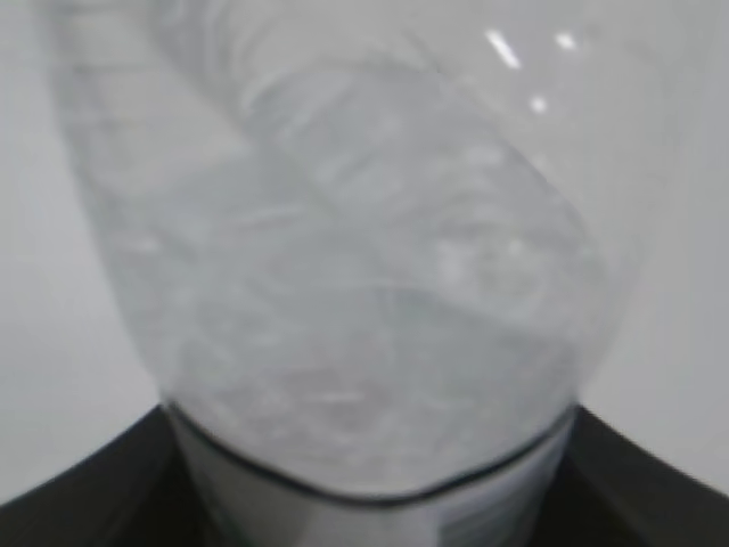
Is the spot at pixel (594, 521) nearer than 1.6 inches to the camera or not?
Nope.
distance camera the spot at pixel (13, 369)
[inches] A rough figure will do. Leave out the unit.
13
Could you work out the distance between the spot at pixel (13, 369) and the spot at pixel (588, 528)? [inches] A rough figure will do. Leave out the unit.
14
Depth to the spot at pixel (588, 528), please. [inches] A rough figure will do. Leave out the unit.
3
